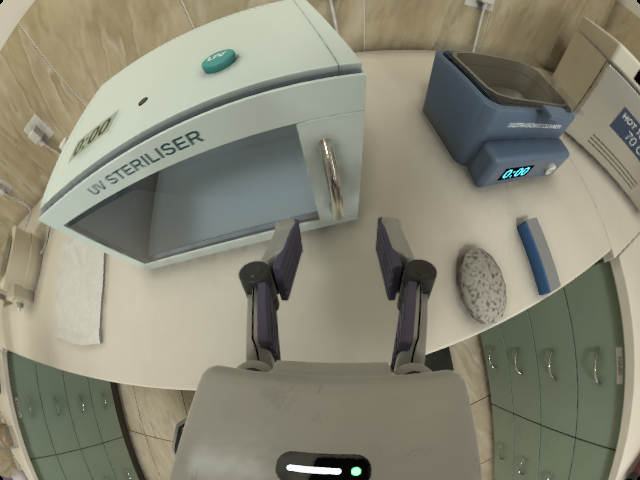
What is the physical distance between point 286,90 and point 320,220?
0.477 feet

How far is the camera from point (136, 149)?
3.79 inches

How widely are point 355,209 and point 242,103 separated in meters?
0.150

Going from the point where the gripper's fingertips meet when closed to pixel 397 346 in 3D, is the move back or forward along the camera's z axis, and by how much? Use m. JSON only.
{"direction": "back", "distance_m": 0.059}

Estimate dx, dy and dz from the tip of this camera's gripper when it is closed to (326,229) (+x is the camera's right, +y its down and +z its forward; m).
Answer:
(-0.004, -0.015, 0.113)

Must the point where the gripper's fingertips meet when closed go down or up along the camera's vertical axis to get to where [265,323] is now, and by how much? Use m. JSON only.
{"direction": "down", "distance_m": 0.026}

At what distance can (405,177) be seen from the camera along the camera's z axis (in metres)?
0.261

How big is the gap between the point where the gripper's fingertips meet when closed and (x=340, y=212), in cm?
3.0

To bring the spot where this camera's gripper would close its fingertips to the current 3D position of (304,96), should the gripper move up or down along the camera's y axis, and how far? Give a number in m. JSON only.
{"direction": "up", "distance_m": 0.072}

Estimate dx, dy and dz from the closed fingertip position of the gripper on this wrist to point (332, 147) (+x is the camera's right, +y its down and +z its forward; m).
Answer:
(-0.003, -0.058, -0.003)

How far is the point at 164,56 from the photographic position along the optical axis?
0.466 ft

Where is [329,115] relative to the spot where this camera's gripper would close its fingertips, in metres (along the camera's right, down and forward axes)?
(-0.006, -0.069, -0.022)

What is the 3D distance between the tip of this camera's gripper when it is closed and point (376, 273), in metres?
0.106

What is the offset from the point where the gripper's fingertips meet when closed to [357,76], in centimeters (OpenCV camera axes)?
(0.7, -8.0, -4.3)

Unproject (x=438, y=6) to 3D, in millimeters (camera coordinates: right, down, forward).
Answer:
(234, -462, 268)

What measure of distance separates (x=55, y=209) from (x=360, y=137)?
9.20 inches

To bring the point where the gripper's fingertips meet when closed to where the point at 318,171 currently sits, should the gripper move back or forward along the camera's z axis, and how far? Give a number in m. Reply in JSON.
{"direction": "forward", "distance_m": 0.022}

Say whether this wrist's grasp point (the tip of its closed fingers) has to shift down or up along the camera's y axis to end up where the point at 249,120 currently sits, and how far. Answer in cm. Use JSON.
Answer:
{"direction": "up", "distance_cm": 6.4}

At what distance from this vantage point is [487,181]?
227mm

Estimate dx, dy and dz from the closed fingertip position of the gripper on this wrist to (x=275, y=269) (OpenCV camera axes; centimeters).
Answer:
(-3.1, 0.9, -2.8)
